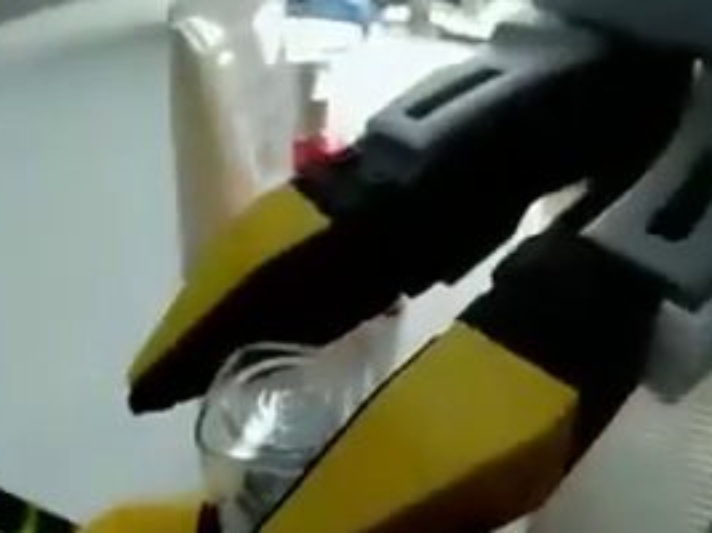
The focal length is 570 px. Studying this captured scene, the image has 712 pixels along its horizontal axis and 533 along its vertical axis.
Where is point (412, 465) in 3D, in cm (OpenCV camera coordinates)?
(0.7, 2.4, 6.5)

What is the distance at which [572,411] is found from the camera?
64 millimetres

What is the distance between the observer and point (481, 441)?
6.4 cm

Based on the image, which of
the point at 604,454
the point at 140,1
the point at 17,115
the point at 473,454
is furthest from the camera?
the point at 140,1

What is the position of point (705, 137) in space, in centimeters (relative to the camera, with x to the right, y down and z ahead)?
(6.4, -2.2, 8.7)

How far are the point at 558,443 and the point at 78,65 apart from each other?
2.687ft

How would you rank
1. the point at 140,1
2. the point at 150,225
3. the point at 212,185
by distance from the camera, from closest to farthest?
the point at 212,185
the point at 150,225
the point at 140,1

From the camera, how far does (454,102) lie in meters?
0.116

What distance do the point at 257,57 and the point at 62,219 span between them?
29.8cm

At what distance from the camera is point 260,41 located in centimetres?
13.2

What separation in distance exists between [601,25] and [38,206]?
1.296 ft

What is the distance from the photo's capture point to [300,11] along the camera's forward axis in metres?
0.869

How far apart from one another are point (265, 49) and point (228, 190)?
39mm

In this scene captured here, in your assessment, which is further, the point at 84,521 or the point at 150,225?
the point at 150,225

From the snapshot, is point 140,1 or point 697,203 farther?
point 140,1

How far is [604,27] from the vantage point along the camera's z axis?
0.377 ft

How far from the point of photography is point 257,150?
136 mm

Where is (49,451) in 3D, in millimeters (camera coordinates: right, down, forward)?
(-131, 83, 212)

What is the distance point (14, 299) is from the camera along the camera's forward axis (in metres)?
0.290

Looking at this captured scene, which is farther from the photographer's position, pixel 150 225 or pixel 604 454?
pixel 150 225

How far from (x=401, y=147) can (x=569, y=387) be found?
0.063 m

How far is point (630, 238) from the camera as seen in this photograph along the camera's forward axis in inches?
3.07

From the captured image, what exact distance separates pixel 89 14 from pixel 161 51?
0.451m
